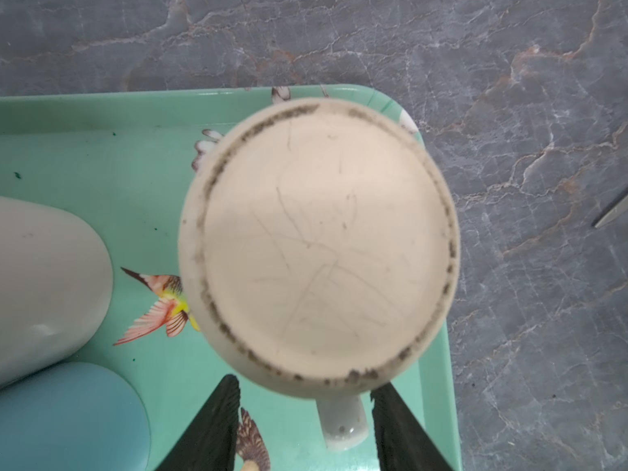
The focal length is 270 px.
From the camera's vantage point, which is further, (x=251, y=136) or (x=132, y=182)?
(x=132, y=182)

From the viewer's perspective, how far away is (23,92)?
156 millimetres

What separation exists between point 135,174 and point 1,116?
0.232ft

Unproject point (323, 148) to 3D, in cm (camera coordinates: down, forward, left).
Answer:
(-2.1, 6.9, -0.2)

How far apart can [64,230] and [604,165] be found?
33.0 centimetres

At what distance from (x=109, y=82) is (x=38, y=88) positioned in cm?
4.0

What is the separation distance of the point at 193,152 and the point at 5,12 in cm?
13.9

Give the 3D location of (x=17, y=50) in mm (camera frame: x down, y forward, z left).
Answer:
(-103, 158, 177)

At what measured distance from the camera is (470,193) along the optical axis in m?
0.181

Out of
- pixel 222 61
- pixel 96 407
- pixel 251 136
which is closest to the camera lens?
pixel 251 136

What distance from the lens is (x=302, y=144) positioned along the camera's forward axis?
0.069m

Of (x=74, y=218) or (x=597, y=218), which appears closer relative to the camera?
(x=74, y=218)

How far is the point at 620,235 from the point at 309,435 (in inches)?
9.40

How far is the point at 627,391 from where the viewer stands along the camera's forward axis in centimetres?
18.2

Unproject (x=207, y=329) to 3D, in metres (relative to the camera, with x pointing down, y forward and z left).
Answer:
(0.021, 0.064, 0.025)

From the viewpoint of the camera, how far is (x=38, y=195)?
14.9 centimetres

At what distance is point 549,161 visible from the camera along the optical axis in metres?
0.189

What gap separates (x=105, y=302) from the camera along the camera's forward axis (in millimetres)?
145

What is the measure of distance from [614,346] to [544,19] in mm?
216

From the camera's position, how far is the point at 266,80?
6.76 inches

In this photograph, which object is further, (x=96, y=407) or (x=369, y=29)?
(x=369, y=29)

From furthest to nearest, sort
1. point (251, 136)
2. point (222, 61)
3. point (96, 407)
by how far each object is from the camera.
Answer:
point (222, 61)
point (96, 407)
point (251, 136)

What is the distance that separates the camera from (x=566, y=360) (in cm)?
18.0
